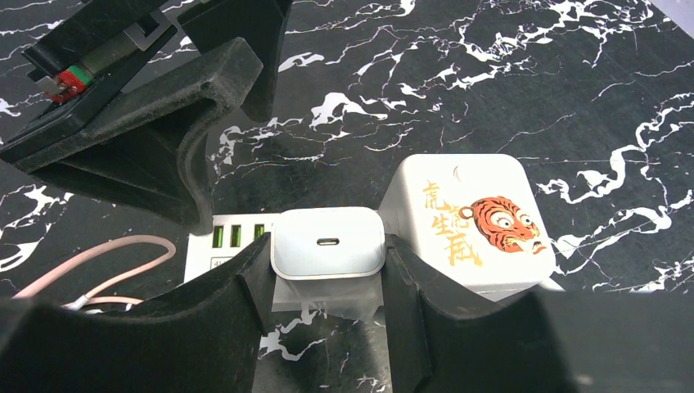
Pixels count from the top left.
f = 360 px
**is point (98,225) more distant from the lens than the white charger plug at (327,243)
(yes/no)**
yes

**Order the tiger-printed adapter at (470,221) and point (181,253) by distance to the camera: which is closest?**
The tiger-printed adapter at (470,221) is closest.

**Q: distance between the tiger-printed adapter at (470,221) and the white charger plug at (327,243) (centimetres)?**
Straight line: 5.3 centimetres.

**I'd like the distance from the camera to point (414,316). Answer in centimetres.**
Around 7.6 centimetres.

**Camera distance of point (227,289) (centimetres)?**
Around 8.5 centimetres.

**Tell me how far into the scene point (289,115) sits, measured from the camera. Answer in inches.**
Its depth is about 10.2 inches.

